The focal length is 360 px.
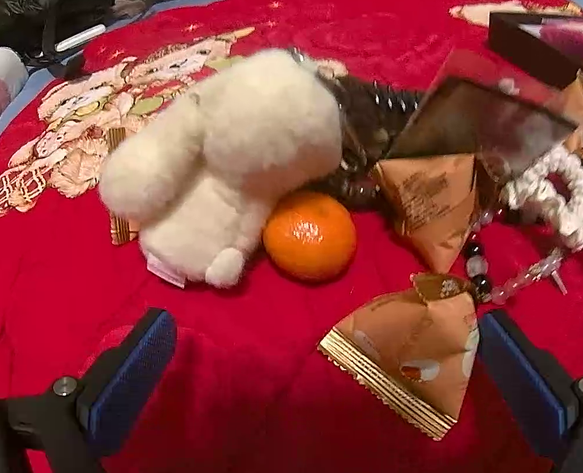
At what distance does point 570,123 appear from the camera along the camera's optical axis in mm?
114

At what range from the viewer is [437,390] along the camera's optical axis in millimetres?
105

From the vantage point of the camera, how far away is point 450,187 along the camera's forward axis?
4.87 inches

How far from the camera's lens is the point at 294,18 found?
0.42 metres

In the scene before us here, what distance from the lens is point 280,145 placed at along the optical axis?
4.43 inches

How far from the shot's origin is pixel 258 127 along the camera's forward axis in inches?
4.31

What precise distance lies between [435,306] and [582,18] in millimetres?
461

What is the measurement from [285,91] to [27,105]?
462 mm

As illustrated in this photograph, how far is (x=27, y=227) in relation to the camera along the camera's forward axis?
7.88 inches

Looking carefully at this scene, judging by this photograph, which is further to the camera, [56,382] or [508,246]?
[508,246]

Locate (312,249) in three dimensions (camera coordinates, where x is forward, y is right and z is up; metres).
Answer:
(0.142, 0.008, -0.005)

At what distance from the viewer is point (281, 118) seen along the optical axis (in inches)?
4.28

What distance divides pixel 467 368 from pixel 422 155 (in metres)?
0.09

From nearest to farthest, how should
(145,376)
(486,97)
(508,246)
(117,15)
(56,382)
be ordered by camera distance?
(56,382)
(145,376)
(486,97)
(508,246)
(117,15)

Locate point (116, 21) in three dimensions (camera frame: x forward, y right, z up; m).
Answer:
(0.653, -0.427, 0.489)

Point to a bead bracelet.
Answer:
(500, 278)

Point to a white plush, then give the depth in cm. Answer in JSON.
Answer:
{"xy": [232, 162], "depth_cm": 11.8}

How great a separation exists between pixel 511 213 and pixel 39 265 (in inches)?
10.38

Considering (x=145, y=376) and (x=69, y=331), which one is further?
(x=69, y=331)
